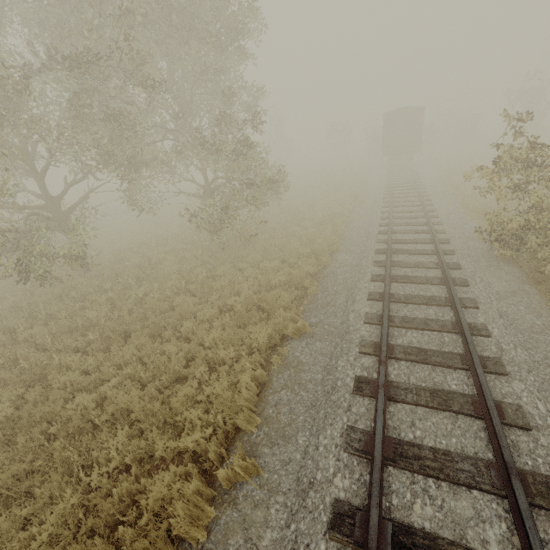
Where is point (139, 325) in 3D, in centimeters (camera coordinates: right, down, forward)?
(-421, 156, 855)

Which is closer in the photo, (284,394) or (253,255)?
(284,394)

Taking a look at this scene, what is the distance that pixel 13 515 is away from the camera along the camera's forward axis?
4258 millimetres

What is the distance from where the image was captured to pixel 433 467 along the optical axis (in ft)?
12.0

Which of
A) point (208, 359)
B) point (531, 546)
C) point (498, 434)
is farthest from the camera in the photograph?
point (208, 359)

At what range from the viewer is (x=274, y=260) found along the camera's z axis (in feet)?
36.2

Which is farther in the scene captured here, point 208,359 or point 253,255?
point 253,255

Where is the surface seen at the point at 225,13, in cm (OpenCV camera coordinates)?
(-183, -969, 1019)

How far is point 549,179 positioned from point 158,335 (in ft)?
37.4

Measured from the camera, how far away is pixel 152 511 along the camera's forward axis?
4.32 m

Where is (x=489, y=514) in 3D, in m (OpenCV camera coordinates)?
(2.51, 2.80, 3.21)

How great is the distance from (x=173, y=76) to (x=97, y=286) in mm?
9732

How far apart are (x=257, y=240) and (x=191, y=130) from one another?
20.1 feet

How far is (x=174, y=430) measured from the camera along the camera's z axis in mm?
5520

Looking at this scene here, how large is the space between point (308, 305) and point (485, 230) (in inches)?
231

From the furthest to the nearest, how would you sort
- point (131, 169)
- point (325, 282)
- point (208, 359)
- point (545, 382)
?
point (131, 169) > point (325, 282) > point (208, 359) > point (545, 382)

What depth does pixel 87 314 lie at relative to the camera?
899 cm

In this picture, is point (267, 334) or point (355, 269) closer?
point (267, 334)

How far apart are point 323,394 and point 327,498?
5.62 feet

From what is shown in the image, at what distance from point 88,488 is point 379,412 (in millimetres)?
5020

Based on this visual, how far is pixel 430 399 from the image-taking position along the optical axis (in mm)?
4551

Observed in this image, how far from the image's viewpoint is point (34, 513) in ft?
14.2

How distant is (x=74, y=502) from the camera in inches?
160
